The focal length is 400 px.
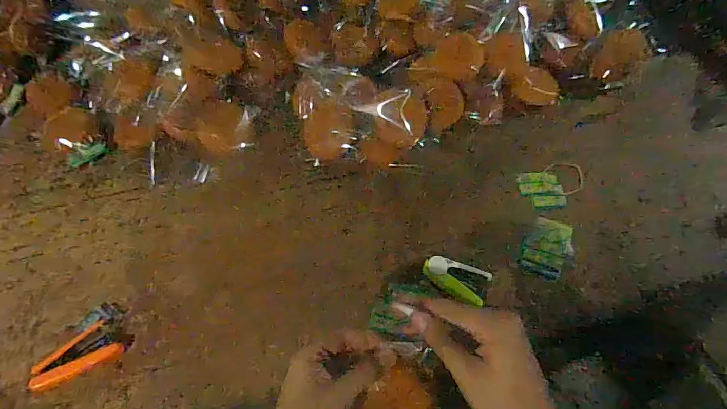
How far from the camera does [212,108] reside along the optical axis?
0.614 metres

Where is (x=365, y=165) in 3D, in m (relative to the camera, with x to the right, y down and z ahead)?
(0.003, -0.059, 0.608)

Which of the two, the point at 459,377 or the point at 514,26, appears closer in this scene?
the point at 459,377

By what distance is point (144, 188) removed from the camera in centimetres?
59.7

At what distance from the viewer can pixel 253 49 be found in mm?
658

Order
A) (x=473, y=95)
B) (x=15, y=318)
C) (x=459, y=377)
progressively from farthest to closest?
1. (x=473, y=95)
2. (x=15, y=318)
3. (x=459, y=377)

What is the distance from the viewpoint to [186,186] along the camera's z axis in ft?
1.967

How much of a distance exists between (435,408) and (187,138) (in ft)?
1.598

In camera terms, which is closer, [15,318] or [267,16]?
[15,318]

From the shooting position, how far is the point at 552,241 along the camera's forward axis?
551 millimetres

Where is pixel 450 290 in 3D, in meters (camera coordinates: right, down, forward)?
(0.110, 0.108, 0.511)

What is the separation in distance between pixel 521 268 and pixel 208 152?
18.78 inches

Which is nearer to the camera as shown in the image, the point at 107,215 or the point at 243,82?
the point at 107,215

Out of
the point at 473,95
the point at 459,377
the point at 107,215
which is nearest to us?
the point at 459,377

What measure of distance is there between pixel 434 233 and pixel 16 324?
0.543m

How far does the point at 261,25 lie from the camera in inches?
26.64

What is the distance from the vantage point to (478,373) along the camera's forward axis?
32.1 centimetres

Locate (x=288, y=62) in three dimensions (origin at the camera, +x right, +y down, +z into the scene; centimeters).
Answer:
(-12.4, -23.3, 66.7)

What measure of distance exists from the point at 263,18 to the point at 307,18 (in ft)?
0.254

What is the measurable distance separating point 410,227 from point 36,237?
1.685 feet

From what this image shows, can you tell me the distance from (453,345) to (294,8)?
24.70 inches

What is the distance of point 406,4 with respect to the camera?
70.0 centimetres

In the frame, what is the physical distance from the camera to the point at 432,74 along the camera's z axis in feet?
2.130
